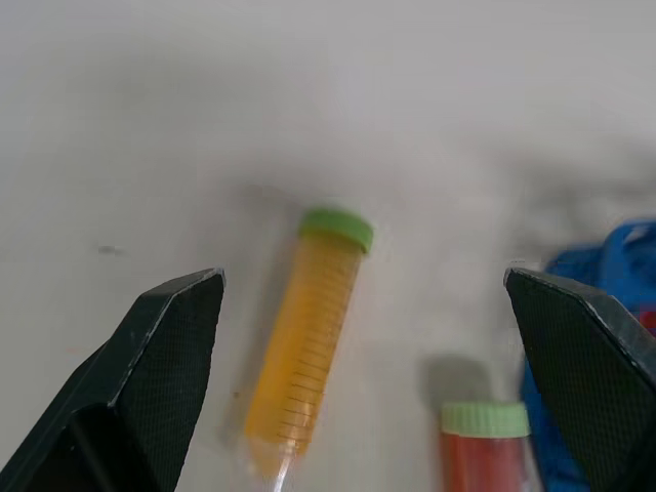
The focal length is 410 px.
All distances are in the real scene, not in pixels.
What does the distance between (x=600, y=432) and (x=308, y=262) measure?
129 millimetres

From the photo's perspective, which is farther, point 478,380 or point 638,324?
point 478,380

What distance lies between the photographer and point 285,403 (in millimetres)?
165

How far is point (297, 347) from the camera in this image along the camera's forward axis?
0.17m

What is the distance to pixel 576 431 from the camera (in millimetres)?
72

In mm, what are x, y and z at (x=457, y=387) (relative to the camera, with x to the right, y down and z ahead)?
(60, 66, 188)

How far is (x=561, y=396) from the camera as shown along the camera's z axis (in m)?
0.08

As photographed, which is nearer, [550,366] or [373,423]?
[550,366]

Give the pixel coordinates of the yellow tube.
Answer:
(310, 342)

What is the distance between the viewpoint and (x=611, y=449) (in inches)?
2.48

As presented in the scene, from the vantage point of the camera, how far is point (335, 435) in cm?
17.8

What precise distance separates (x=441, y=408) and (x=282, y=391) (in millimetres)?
75

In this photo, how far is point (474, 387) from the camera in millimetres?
189

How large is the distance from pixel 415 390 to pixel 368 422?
2.6 cm

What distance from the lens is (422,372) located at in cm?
19.0

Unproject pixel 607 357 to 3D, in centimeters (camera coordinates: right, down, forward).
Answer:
(4.4, 1.7, 6.4)

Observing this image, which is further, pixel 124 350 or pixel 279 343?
pixel 279 343
